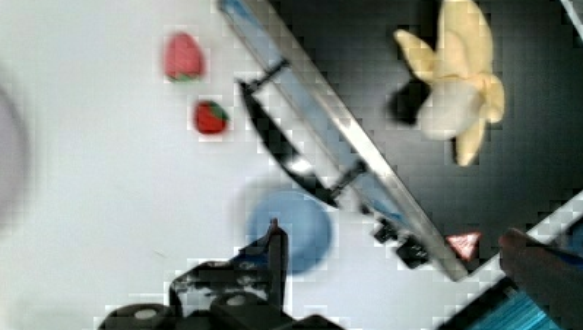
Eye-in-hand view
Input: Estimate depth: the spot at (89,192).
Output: 53.2 centimeters
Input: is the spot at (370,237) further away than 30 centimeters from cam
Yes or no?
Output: yes
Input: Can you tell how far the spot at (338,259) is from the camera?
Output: 56.2 centimeters
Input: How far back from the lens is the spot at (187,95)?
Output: 53.5 centimeters
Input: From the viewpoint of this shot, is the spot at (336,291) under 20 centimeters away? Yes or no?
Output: no
